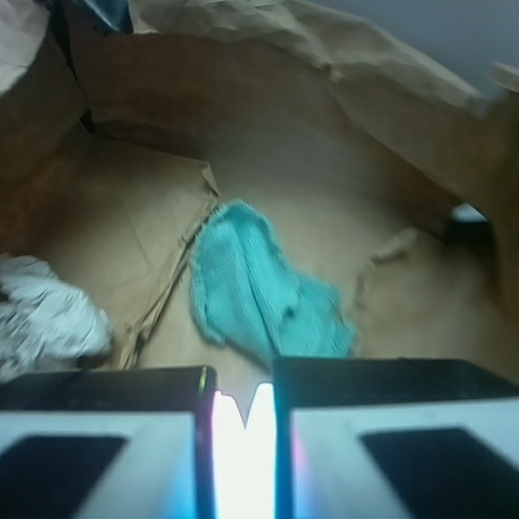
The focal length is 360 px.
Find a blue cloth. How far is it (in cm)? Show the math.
Pixel: (255, 305)
Edge pixels: (220, 344), (294, 270)
Span in the image = √((294 - 220)² + (344 - 270)²) = 105 px
Actual span ≈ 5.3 cm
Depth = focal length × actual span / span in the image = 360 × 5.3 / 105 = 18.2 cm
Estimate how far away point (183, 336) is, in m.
0.182
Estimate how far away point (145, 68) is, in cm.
17.6
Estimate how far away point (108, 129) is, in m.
0.216
